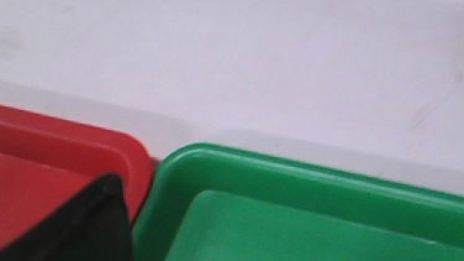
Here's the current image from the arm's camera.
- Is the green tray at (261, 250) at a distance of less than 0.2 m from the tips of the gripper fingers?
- no
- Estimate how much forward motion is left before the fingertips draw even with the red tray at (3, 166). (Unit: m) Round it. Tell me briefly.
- The red tray at (3, 166): 0.27 m.
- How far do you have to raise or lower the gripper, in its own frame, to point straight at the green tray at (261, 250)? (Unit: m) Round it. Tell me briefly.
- Go 0.16 m down.
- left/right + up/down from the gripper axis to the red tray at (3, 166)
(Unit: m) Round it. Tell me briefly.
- Move the gripper 0.21 m left and 0.15 m down.
